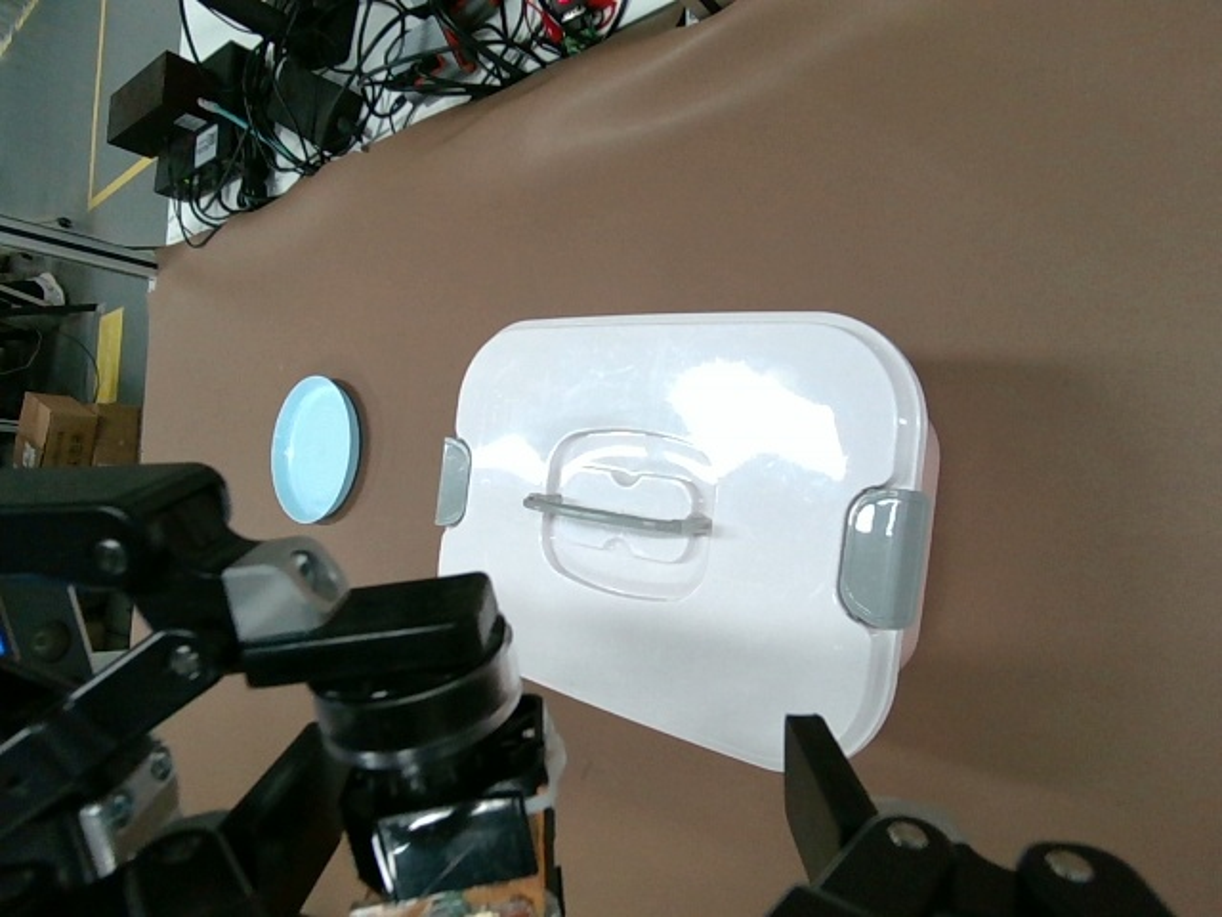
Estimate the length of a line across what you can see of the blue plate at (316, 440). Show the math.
Real span ≈ 17.6 cm
Edge pixels: (316, 377), (316, 520)
Apparent span = 520 - 377 = 143 px
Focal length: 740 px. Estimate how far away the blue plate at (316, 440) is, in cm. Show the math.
Depth = focal length × real span / apparent span = 740 × 17.6 / 143 = 91.1 cm
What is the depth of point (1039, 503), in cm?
44.3
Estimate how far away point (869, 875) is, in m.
0.10
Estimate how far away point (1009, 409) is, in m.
0.46
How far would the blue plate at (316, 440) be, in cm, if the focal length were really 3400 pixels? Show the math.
Depth = focal length × real span / apparent span = 3400 × 17.6 / 143 = 418.5 cm
